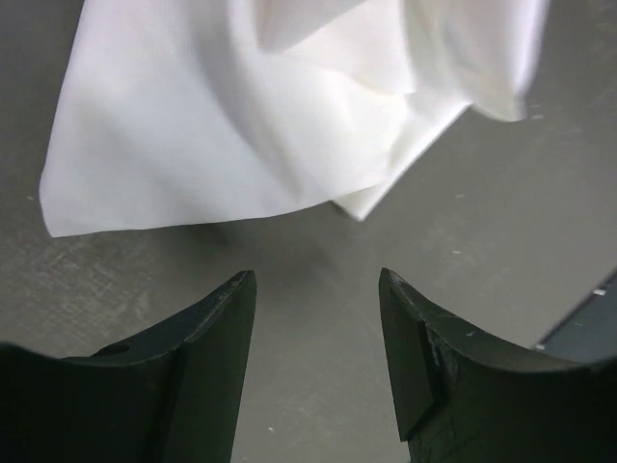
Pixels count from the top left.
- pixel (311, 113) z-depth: 0.149 m
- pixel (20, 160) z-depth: 0.124 m
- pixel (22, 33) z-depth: 0.114 m
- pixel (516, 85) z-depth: 0.132 m
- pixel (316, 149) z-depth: 0.154 m
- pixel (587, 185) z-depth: 0.210 m
